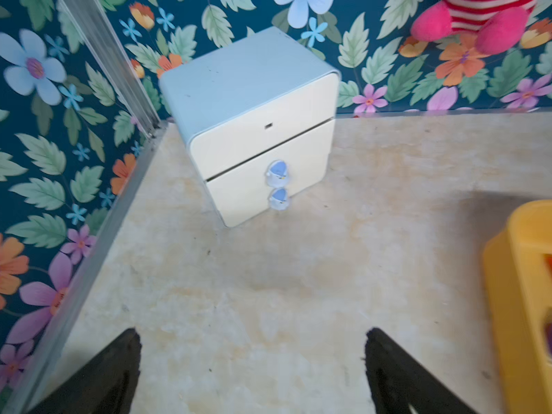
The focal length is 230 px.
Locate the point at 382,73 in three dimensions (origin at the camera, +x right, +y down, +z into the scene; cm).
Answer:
(18.0, -21.3, 40.8)

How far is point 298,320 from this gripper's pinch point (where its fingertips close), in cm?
19.5

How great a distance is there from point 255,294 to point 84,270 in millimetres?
278

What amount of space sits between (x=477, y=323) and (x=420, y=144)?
259 mm

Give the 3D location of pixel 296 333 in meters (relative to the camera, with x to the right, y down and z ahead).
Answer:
(0.022, 0.135, 0.266)

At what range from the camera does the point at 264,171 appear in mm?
290

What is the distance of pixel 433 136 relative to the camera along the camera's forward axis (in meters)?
0.411

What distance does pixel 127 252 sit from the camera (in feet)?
1.130

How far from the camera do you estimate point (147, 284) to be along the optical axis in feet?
1.019

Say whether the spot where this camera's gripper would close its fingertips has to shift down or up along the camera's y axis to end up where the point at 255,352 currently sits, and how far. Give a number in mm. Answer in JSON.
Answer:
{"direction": "down", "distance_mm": 102}

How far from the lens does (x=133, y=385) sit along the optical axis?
0.086m

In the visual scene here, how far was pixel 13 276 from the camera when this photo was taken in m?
0.280

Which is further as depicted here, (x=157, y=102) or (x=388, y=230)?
(x=157, y=102)

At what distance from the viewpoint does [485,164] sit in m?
0.369

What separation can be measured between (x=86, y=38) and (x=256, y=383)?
1.819 ft

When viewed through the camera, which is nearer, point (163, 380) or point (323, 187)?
point (163, 380)

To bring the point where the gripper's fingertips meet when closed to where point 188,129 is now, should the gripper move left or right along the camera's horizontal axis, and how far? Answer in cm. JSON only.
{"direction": "left", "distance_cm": 7.7}

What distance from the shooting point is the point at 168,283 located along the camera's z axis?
309mm

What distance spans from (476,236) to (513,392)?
6.13 inches

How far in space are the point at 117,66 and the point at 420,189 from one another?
0.567 metres

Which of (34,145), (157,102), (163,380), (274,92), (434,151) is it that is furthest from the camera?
(157,102)

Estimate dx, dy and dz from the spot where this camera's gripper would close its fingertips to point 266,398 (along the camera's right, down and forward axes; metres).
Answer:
(-0.004, 0.133, 0.142)

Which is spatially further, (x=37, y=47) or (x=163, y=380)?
(x=37, y=47)

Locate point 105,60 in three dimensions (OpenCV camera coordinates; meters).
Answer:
(-0.316, -0.253, 0.406)

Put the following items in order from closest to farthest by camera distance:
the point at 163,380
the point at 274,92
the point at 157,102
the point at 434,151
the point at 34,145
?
the point at 274,92 → the point at 163,380 → the point at 34,145 → the point at 434,151 → the point at 157,102

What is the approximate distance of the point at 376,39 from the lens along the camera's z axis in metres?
0.374

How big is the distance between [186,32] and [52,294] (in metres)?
0.446
